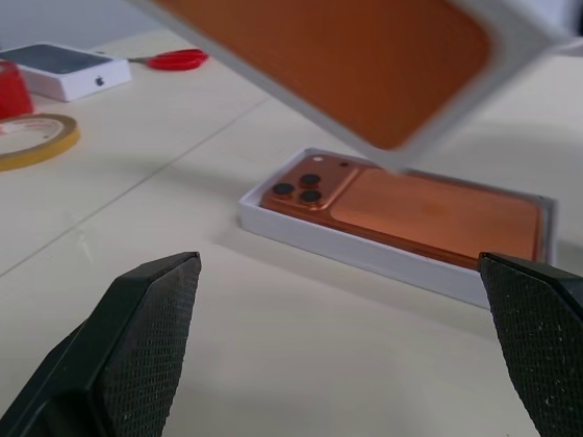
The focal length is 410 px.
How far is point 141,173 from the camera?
33.2cm

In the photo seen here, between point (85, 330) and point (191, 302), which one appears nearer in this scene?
point (85, 330)

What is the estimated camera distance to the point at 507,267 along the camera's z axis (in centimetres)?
8.7

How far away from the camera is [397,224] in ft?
0.765

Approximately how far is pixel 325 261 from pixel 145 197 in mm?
148

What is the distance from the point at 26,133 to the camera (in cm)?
40.8

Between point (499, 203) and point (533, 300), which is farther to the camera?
point (499, 203)

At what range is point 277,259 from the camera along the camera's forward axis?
0.790 feet

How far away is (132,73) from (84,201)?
34.4 centimetres

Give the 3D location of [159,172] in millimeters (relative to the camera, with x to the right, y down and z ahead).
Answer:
(-106, -37, 332)

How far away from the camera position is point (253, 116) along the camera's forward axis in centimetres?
42.5

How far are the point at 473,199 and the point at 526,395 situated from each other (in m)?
0.193

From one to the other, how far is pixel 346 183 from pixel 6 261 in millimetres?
215

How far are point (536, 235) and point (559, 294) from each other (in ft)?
0.565

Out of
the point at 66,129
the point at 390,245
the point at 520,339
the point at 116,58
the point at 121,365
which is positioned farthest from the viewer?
the point at 116,58

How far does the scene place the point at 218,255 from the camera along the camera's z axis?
0.246 m

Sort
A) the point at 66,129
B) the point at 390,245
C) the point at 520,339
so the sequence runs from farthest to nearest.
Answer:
the point at 66,129 > the point at 390,245 > the point at 520,339

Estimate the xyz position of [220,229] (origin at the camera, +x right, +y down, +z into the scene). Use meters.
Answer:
(-0.046, 0.007, 0.268)

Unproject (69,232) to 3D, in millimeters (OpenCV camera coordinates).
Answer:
(-145, 9, 269)

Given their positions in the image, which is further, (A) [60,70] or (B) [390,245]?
(A) [60,70]

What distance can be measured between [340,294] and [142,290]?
15.3 cm

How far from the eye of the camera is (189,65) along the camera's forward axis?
57.5 cm

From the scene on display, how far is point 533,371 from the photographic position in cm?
7.6
